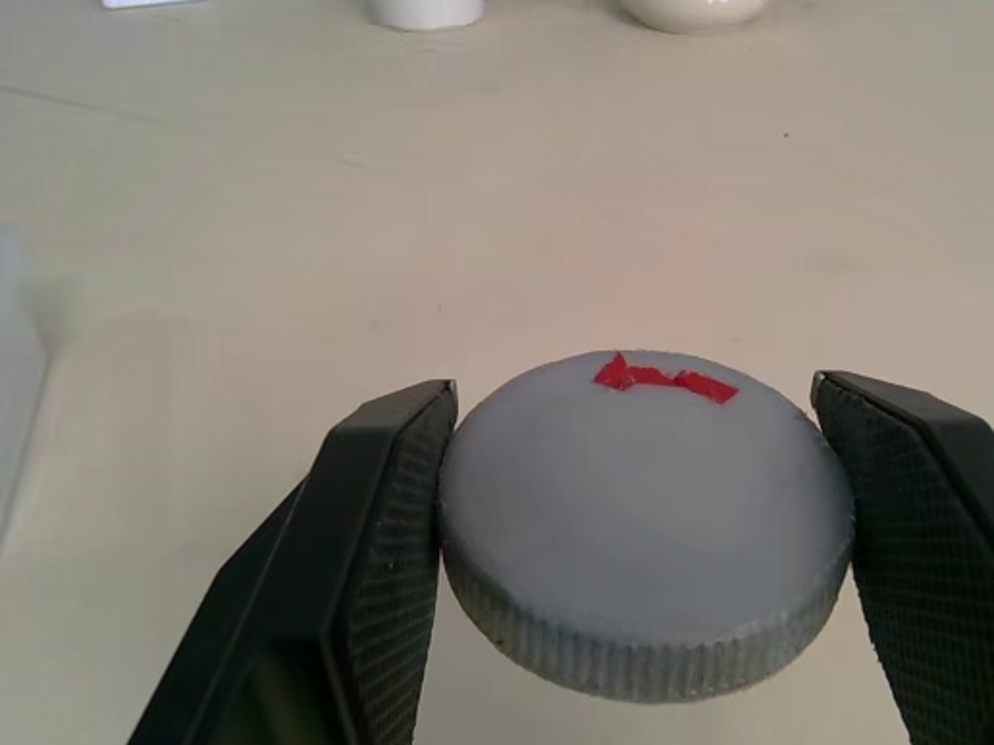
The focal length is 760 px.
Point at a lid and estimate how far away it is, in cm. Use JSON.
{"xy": [644, 522], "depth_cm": 7.7}
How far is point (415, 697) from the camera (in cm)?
7.5
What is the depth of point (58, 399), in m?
0.230
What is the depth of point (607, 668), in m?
0.068
